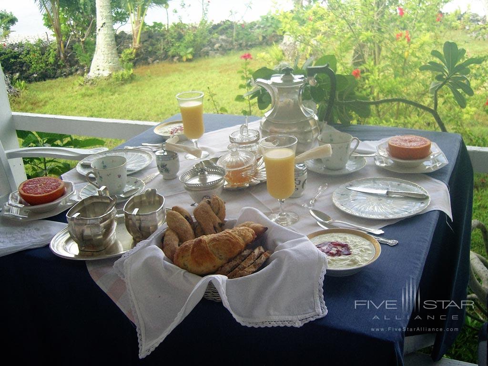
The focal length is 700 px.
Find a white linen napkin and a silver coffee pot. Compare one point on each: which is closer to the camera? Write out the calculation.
White linen napkin: at (235, 293), depth ≈ 109.7 cm
Silver coffee pot: at (293, 106), depth ≈ 161.0 cm
Depths: 109.7 < 161.0
Closer to the camera: white linen napkin
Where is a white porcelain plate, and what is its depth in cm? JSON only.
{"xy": [380, 201], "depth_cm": 139.8}
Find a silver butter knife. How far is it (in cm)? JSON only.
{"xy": [389, 192], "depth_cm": 141.4}
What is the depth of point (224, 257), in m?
1.128
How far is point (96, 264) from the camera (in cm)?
123.9
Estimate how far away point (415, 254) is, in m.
1.223
